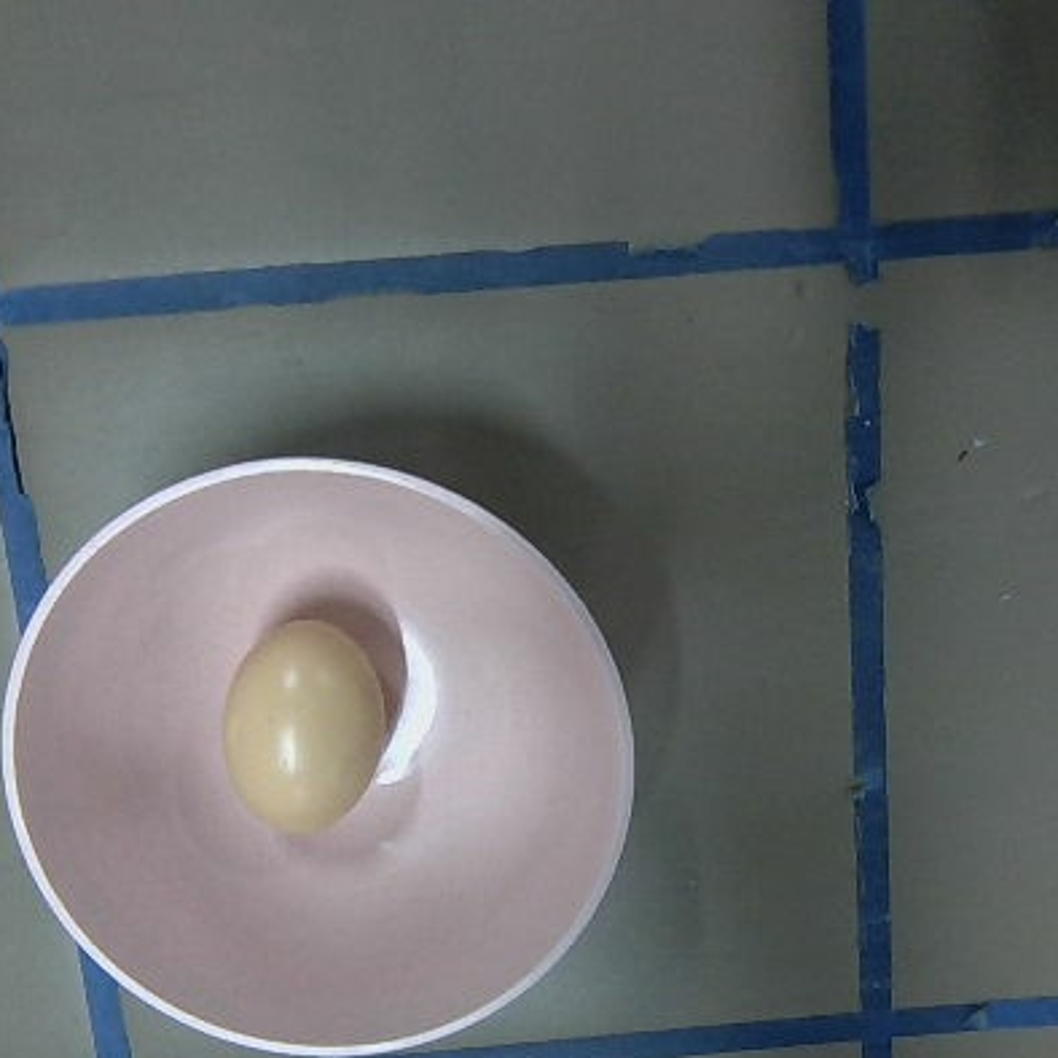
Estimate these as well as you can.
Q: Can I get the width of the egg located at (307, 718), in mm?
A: about 42 mm
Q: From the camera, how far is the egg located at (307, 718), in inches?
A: about 12.8 in
